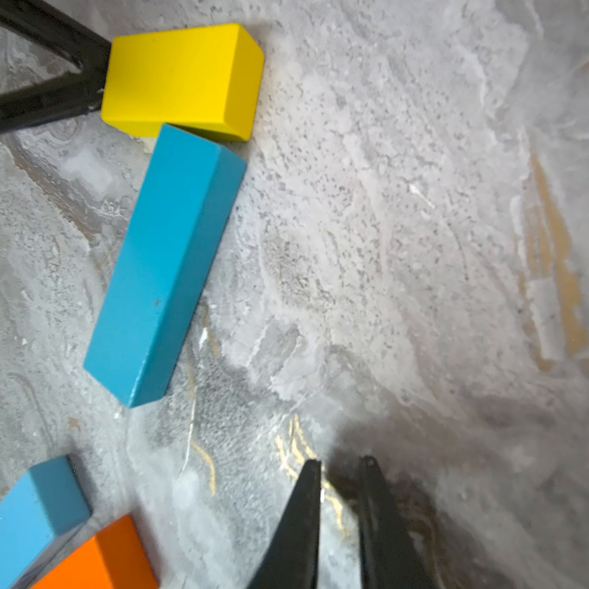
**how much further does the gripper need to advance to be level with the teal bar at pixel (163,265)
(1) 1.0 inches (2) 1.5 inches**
2

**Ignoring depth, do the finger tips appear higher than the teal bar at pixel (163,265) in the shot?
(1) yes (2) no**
2

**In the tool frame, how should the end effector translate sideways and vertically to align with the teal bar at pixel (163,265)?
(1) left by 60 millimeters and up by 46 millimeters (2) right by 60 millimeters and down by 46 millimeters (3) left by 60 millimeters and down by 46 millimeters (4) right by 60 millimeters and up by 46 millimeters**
1

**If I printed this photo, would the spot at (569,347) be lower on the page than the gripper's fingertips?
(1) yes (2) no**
2

